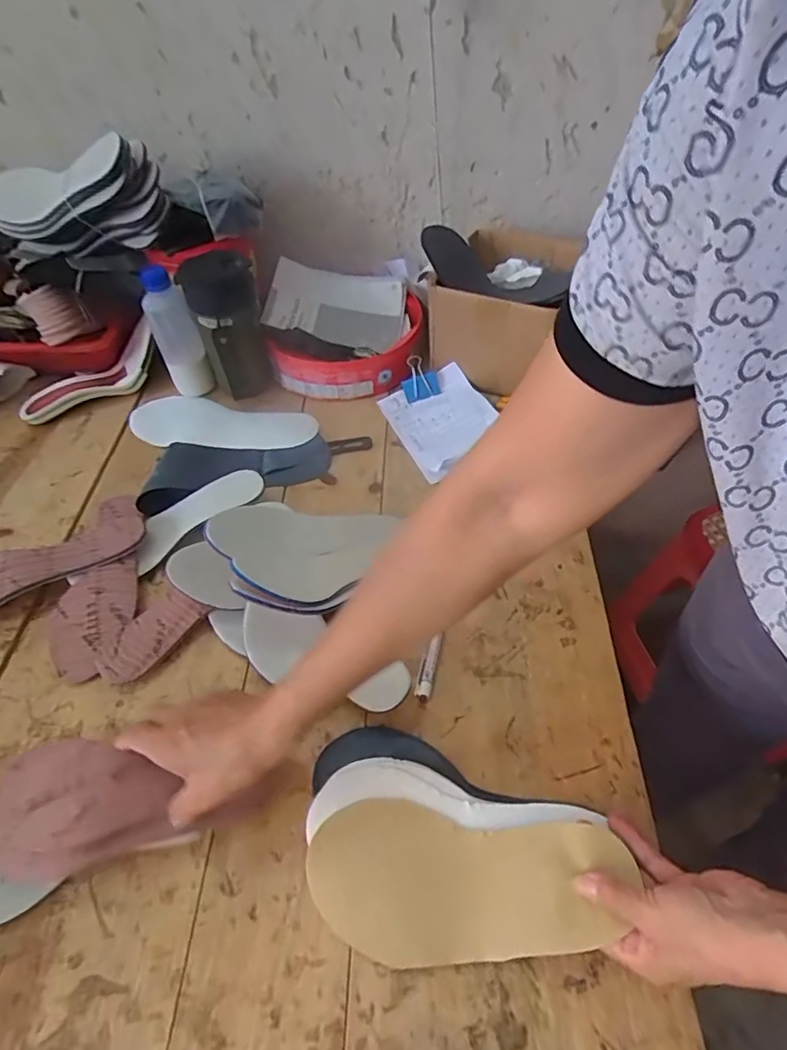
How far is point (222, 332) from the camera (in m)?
0.693
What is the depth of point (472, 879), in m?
0.404
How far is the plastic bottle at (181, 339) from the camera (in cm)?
75.1
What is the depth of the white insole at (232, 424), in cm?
77.3
